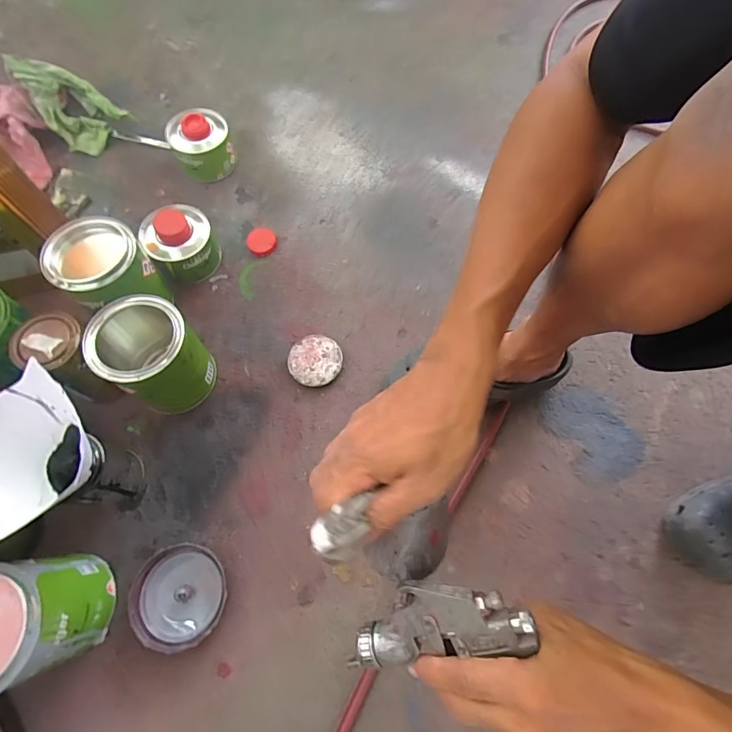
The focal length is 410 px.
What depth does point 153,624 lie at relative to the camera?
450 millimetres

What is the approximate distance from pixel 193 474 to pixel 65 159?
0.651 m

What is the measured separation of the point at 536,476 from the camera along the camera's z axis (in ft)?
1.814

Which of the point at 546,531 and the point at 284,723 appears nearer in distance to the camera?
the point at 284,723

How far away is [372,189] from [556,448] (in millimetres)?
518

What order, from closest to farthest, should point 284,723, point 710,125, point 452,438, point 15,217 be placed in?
point 710,125
point 452,438
point 284,723
point 15,217

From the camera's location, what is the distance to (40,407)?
1.415 feet

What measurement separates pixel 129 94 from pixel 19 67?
0.555ft

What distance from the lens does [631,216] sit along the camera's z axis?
224 millimetres

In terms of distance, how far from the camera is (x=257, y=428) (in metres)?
0.565

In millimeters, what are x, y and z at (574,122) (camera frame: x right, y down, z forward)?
(134, -156, 262)

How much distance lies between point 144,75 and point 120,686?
1.042m

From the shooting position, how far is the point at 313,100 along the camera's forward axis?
0.802m

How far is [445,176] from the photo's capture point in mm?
737

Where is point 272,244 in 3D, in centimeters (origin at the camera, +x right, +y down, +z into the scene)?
(-15.3, -20.0, 67.2)

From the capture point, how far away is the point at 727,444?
0.589 m

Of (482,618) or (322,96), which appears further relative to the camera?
(322,96)

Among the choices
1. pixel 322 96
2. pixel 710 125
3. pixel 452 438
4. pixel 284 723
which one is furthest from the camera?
pixel 322 96

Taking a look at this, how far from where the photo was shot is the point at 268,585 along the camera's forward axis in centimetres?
49.6

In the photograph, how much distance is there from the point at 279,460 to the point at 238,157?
1.832 ft

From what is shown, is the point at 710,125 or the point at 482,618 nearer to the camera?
the point at 710,125

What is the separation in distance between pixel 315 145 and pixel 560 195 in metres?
0.616

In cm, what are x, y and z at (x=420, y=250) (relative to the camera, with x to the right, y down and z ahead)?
(8.9, -19.1, 67.6)
